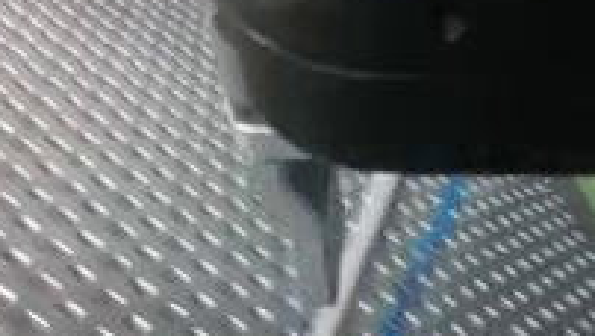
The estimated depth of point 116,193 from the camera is 354mm.
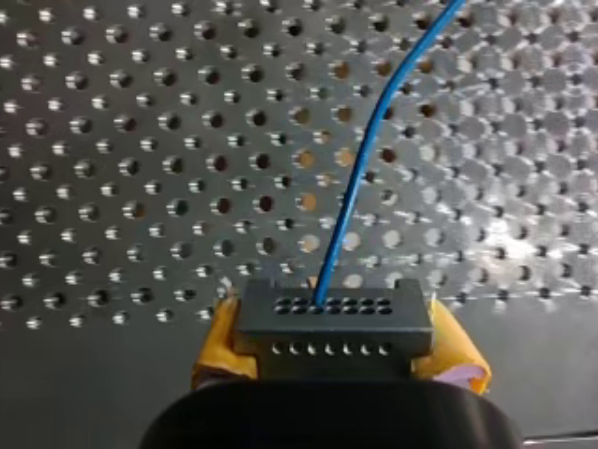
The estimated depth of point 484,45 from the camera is 262mm.
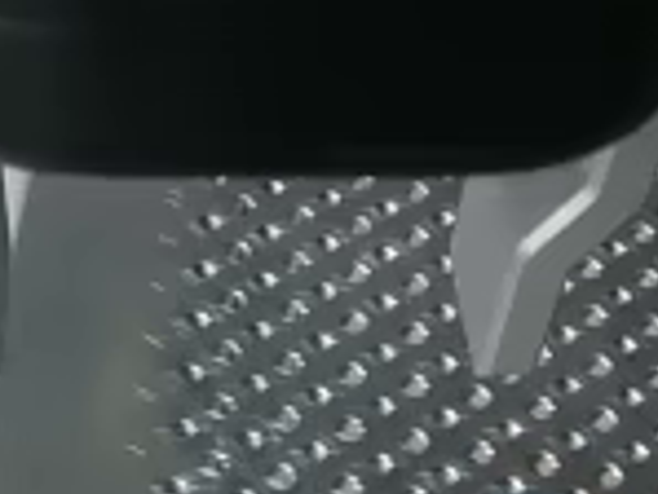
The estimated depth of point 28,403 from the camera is 386mm.
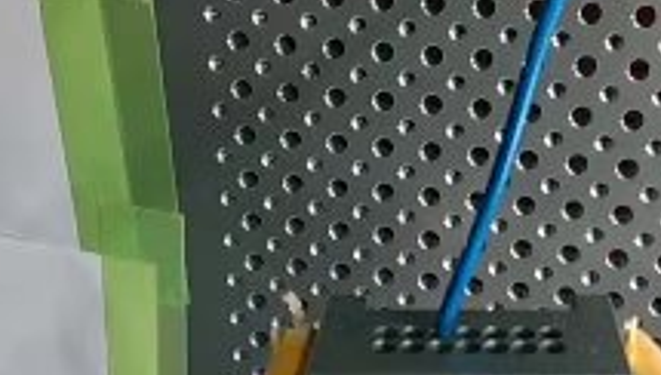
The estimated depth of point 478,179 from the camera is 377mm.
